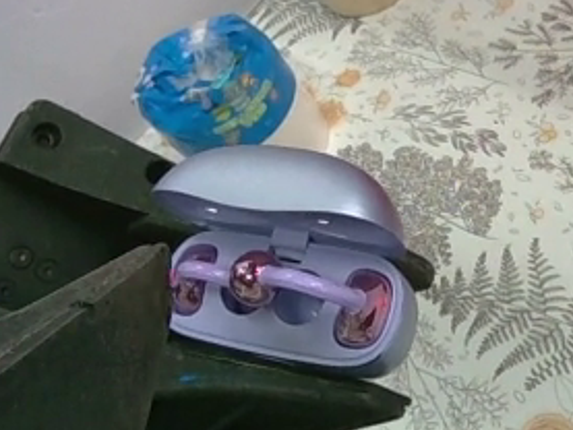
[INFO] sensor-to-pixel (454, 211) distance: 58.4 centimeters
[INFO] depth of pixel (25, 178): 23.6 centimeters
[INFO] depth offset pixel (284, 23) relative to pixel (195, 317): 56.4 centimeters
